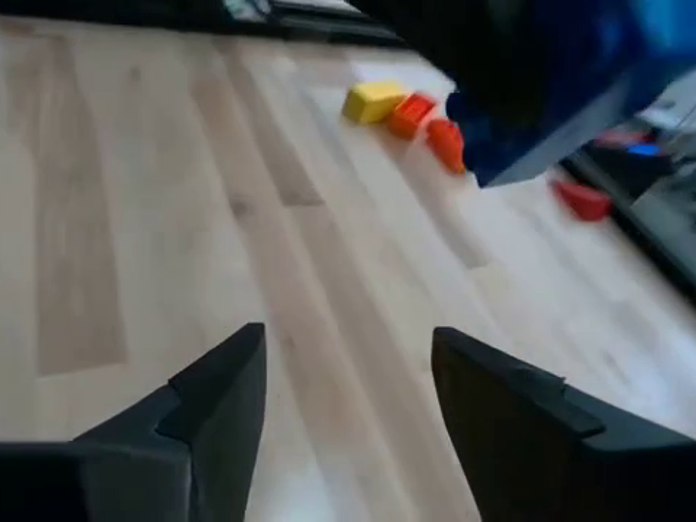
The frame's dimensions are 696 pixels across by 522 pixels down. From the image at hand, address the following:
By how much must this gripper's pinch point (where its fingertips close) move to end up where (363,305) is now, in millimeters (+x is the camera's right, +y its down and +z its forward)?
(8, 13, 230)

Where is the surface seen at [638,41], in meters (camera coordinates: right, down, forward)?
(0.058, -0.044, 0.099)

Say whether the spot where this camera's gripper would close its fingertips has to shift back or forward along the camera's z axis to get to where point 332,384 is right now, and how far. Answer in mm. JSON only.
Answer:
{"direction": "forward", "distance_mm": 179}

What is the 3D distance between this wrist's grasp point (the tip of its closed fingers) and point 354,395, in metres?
0.191

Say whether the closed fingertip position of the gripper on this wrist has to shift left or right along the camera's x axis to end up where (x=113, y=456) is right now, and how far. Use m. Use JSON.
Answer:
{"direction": "left", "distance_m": 0.023}

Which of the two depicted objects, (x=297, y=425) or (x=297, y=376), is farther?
(x=297, y=376)

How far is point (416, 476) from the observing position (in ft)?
0.880

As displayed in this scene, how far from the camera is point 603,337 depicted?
1.304ft

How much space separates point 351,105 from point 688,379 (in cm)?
38.6

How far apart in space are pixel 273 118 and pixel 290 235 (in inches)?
6.26

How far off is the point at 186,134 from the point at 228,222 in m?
0.111

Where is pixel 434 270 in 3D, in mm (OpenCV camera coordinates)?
(69, 7, 387)

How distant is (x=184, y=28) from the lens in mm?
523

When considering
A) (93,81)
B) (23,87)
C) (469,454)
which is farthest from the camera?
(93,81)

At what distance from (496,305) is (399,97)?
0.830ft

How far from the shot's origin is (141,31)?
19.51 inches

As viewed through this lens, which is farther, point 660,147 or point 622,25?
point 660,147

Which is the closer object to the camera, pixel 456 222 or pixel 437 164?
pixel 456 222

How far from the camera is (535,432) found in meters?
0.067

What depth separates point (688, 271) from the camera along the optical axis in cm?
47.5

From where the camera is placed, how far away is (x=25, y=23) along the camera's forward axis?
439mm

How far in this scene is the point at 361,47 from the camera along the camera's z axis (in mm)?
638

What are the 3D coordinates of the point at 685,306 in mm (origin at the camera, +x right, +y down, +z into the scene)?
(315, 43, 463)

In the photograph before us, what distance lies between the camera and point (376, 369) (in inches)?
12.10

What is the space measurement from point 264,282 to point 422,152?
0.258 metres

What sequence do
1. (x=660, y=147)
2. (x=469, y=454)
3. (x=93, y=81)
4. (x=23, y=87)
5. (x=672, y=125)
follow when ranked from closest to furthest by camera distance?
(x=469, y=454) < (x=23, y=87) < (x=93, y=81) < (x=660, y=147) < (x=672, y=125)

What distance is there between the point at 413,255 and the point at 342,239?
2.38 inches
